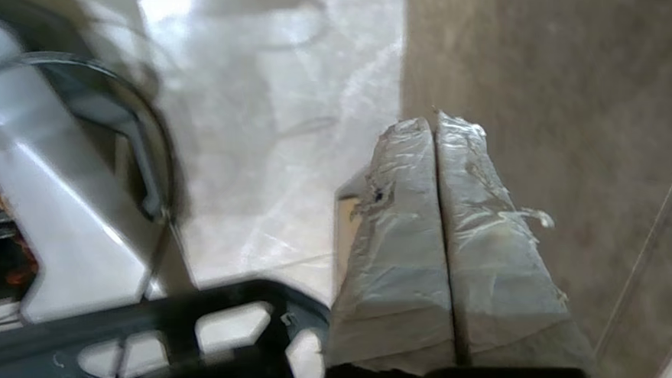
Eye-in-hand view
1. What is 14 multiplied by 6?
It's 84.
2. how far away is the tiled floor at (548, 75) from the camera in this shot
Give it in centimetres. Return JSON.
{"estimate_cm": 44.8}
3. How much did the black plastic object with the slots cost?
The photo doesn't show what it cost, so I can't tell.
4. Depth check: which is nearer the camera, the surface at (180, 150) or the surface at (613, 33)? Return JSON.
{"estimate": "surface at (613, 33)"}
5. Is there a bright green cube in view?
No, there is no green cube in view.
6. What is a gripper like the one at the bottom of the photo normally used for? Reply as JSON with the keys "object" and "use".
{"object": "gripper", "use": "grasping and holding things"}
